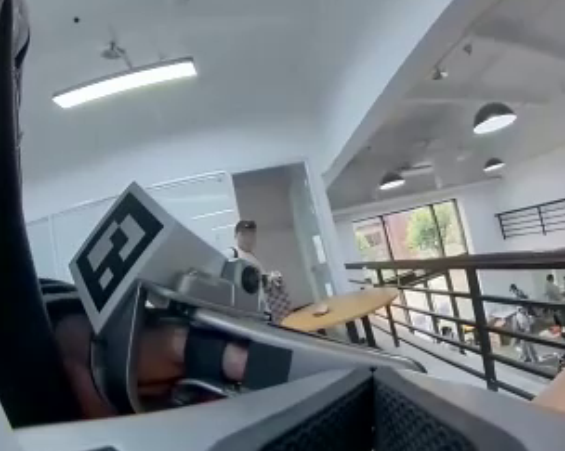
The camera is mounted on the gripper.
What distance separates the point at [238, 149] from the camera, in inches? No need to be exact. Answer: around 122 in
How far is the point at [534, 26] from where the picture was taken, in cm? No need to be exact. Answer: around 212 cm
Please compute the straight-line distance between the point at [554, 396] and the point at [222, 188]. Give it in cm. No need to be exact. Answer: around 306 cm
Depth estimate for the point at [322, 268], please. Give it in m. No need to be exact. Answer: around 3.25 m
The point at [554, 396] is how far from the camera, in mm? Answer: around 349 mm
